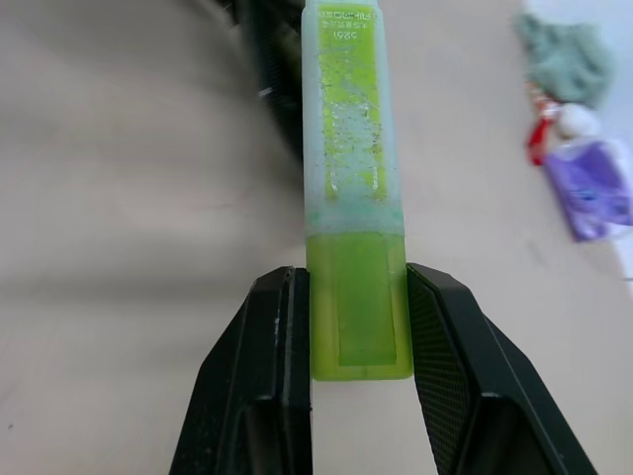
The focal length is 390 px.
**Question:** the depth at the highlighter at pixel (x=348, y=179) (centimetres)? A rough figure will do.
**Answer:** 10

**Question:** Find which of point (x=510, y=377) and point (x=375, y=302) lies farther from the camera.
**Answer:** point (x=375, y=302)

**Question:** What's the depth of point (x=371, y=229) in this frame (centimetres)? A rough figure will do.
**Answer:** 9

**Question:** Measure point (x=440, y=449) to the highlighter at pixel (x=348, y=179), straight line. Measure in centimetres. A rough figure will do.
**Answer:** 6

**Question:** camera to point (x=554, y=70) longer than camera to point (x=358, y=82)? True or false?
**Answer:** true

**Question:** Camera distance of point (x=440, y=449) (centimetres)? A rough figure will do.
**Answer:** 7

